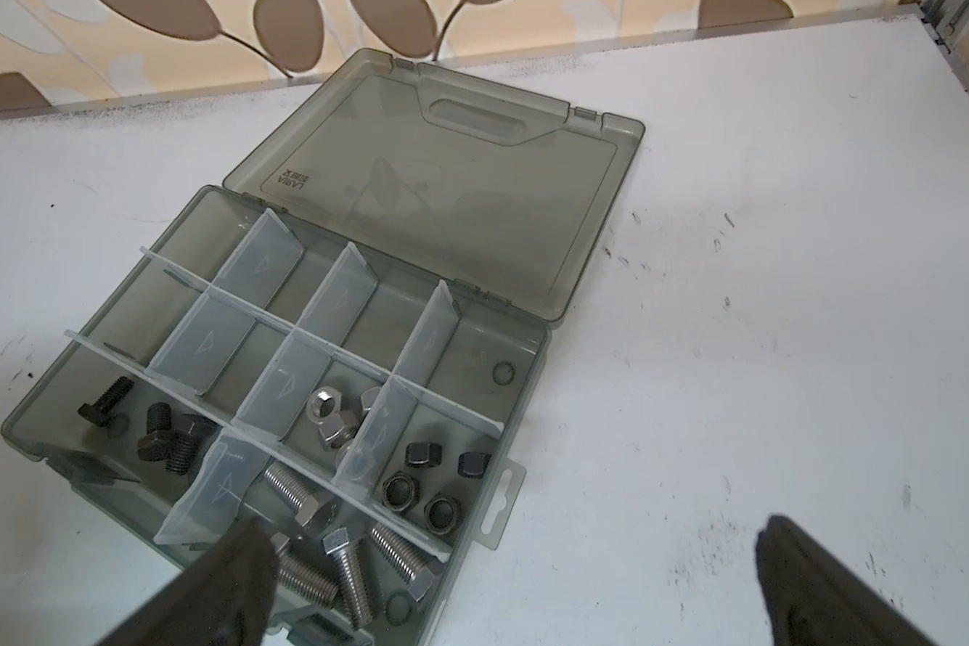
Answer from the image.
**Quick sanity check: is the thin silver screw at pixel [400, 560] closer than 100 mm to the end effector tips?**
No

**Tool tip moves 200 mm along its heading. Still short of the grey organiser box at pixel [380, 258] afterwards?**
Yes

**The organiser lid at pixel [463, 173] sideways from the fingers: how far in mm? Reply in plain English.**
Probably 41 mm left.

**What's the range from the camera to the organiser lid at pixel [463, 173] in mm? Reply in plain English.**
The organiser lid at pixel [463, 173] sits about 421 mm away.

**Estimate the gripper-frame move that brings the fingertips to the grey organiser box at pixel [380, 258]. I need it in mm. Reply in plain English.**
In gripper coordinates, the offset from the fingertips to the grey organiser box at pixel [380, 258] is 93 mm left, 64 mm down and 251 mm forward.

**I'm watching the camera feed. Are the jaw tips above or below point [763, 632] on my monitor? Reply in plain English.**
The jaw tips appear above point [763, 632] in the 2D image.

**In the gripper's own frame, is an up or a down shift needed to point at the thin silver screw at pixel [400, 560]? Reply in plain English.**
To aim directly at the thin silver screw at pixel [400, 560], the end effector must shift, in its own frame, down.

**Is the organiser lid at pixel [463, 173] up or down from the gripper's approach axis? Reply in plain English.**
In the end effector's frame, pointing straight at the organiser lid at pixel [463, 173] requires the gripper to move down.

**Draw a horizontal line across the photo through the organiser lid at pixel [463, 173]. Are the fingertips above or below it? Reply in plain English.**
In the photo, the fingertips are below the organiser lid at pixel [463, 173].

